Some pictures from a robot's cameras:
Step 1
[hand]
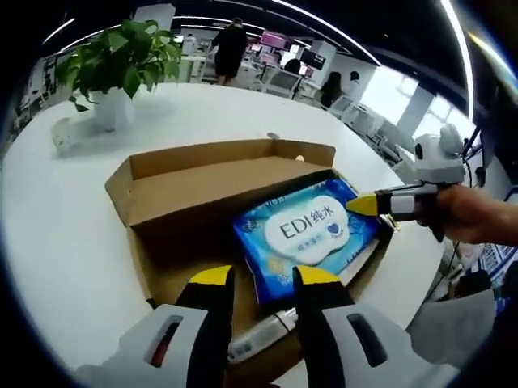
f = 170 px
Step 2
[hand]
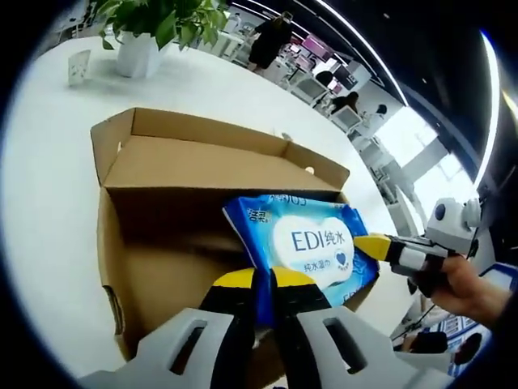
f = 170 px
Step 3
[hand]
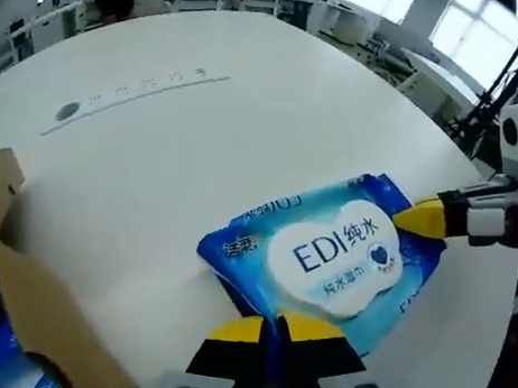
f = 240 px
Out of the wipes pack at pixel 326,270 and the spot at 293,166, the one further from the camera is the spot at 293,166.
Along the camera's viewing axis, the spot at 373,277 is 14.0 cm out.
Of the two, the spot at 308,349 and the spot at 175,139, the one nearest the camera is the spot at 308,349.
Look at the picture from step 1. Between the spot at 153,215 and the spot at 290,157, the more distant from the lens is the spot at 290,157.
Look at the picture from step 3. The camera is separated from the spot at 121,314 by 12.9 cm.
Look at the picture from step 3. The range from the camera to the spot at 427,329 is 15.2 cm.
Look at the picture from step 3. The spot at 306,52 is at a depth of 49.8 cm.
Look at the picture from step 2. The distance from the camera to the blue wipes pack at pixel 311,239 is 14.5 cm.
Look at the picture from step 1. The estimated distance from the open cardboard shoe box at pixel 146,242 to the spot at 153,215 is 3.4 cm.
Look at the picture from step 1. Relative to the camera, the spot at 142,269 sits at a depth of 9.1 cm.
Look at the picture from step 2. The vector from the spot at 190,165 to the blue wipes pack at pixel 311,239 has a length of 13.2 cm.
